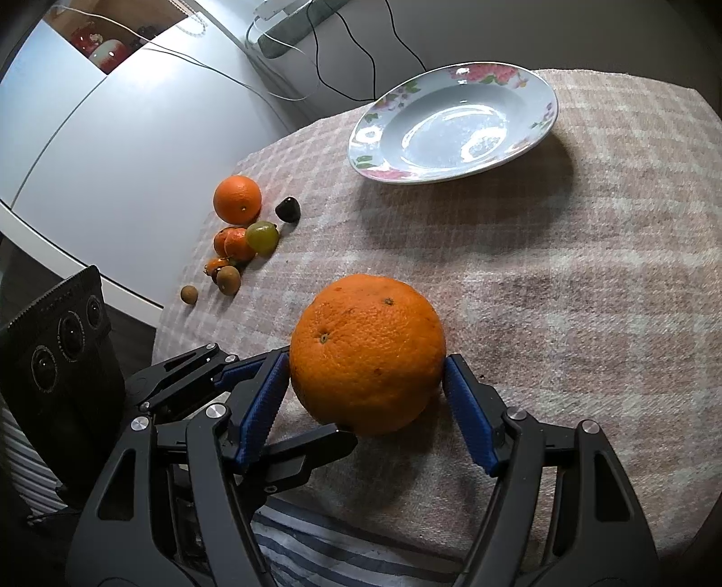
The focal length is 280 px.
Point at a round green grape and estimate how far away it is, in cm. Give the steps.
Pixel: (261, 235)
Opposite edges: (253, 250), (271, 223)
Size in pixels = √((271 − 253)² + (250 − 223)²) = 32 px
Actual size ≈ 3.2 cm
Depth = focal length × actual size / size in pixels = 280 × 3.2 / 32 = 28.0 cm
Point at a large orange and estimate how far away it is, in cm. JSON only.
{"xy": [367, 343], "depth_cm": 9.9}
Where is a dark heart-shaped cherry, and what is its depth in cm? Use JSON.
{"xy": [287, 211], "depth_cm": 26.4}
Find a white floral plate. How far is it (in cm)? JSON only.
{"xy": [465, 119], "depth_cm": 20.2}
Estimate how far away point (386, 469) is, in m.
0.123
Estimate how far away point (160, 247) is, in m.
0.422
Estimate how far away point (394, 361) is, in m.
0.096
